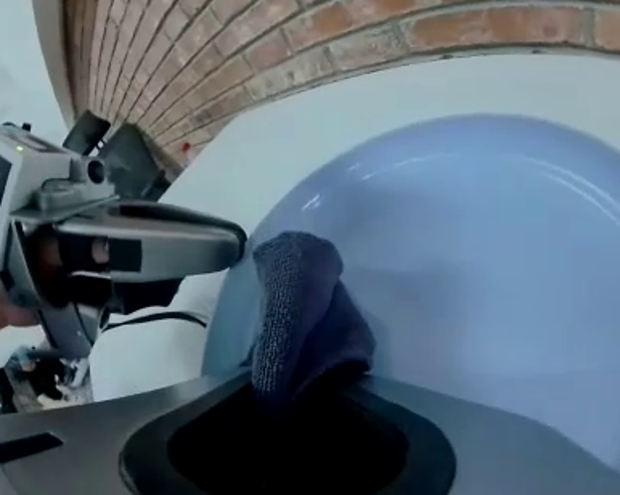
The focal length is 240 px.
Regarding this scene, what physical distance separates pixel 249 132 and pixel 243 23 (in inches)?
8.44

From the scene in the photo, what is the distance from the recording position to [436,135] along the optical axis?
14.0cm

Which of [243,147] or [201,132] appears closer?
[243,147]

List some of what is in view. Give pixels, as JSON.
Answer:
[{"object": "cloth", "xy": [301, 309]}, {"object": "plate", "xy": [548, 254]}]

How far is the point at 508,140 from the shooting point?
0.381 ft

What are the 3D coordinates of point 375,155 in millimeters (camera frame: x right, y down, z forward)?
(45, -63, 160)

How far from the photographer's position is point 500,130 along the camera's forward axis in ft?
0.389

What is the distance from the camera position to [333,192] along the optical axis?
0.539ft

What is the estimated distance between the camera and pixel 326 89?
381mm

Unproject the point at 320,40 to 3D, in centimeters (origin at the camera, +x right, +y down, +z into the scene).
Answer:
(2.3, -33.8, 32.8)

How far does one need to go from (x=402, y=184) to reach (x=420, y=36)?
27.7cm

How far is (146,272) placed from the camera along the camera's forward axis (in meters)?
0.123

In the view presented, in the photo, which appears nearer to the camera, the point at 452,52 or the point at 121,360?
the point at 121,360

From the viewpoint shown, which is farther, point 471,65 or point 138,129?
point 138,129

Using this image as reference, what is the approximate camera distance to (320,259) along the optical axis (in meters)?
0.100

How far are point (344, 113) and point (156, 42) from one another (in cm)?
59.4

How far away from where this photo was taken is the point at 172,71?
1.755 feet

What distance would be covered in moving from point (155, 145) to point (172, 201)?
941mm
